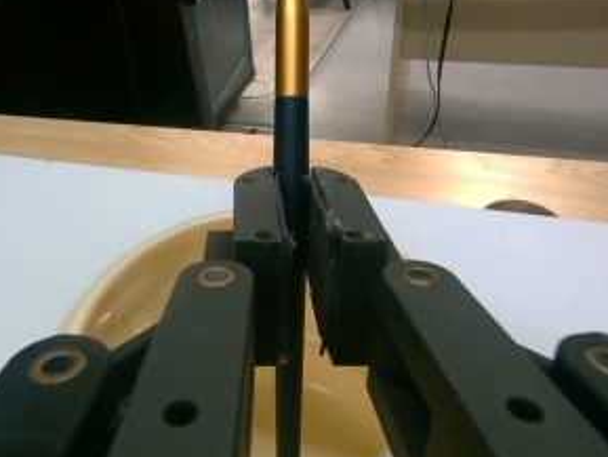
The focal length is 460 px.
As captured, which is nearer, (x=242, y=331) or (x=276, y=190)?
(x=242, y=331)

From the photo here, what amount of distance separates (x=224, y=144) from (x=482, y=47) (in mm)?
1144

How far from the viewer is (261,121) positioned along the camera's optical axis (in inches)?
73.00

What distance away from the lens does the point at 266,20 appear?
2.907 metres

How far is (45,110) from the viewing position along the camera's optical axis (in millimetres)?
1287

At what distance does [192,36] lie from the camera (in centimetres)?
133.7

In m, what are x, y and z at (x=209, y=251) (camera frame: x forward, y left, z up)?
(0.088, 0.019, -0.005)

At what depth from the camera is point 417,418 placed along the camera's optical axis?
7.2 cm

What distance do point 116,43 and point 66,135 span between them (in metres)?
0.916

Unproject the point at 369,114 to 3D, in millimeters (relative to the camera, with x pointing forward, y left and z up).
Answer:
(1842, -255, 453)

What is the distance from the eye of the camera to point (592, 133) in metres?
1.660

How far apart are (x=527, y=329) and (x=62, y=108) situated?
1459 millimetres

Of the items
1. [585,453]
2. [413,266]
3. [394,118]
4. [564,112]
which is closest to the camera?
[585,453]

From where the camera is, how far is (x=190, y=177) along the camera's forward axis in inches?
12.60

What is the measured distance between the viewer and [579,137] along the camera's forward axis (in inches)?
64.66

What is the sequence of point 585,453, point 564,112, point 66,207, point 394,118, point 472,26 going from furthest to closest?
1. point 564,112
2. point 394,118
3. point 472,26
4. point 66,207
5. point 585,453

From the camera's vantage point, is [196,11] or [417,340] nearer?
[417,340]

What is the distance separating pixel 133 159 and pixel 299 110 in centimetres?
31.3

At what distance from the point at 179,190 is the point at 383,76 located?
6.464ft

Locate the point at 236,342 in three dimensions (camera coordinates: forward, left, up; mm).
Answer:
(60, 9, -15)

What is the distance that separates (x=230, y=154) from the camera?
0.376 metres

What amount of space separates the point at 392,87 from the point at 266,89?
0.786 meters

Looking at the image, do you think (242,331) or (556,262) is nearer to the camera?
(242,331)
